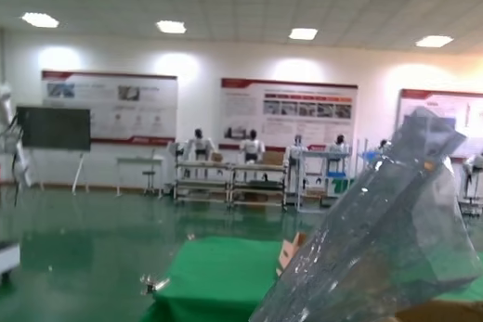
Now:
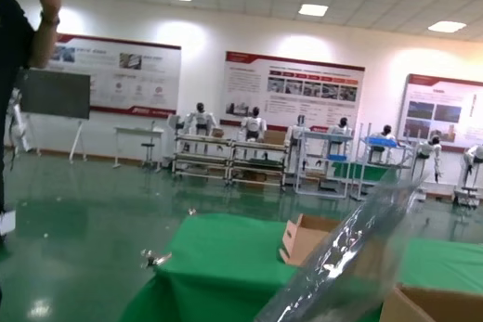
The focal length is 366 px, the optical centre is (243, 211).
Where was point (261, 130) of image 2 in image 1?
[259, 152]
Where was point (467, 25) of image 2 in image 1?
[455, 39]
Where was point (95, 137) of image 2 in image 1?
[97, 168]
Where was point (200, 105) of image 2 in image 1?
[198, 131]
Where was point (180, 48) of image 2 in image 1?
[176, 78]
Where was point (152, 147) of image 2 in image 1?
[153, 174]
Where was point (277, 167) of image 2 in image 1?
[277, 187]
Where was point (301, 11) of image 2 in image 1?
[291, 35]
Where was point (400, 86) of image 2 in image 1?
[394, 101]
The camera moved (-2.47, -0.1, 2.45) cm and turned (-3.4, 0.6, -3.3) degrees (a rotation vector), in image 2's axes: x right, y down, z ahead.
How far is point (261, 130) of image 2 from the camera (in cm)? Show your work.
Match in image 1: (259, 152)
Lens distortion: small
Without the rotation = (259, 152) rotated by (3.4, -0.6, 3.3) degrees = (259, 130)
Disparity in x = 259 - 261 = -2 px, too small to triangulate
Estimated depth ≈ 762.2 cm
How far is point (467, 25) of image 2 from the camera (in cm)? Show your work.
Match in image 1: (455, 39)
Lens distortion: small
Without the rotation = (455, 39) rotated by (3.4, -0.6, 3.3) degrees = (466, 26)
Disparity in x = 466 - 467 = -1 px, too small to triangulate
Estimated depth ≈ 738.6 cm
